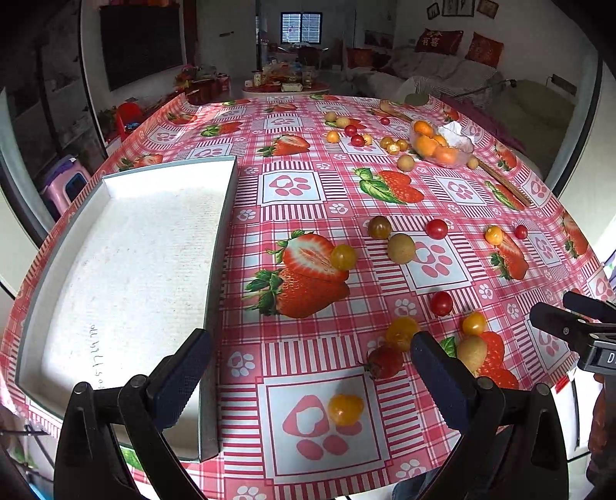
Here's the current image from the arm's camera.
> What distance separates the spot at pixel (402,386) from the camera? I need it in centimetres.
13.7cm
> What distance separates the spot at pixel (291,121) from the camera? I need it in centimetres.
41.6cm
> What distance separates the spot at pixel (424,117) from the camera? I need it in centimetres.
53.9cm
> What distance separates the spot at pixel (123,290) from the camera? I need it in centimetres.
16.3cm
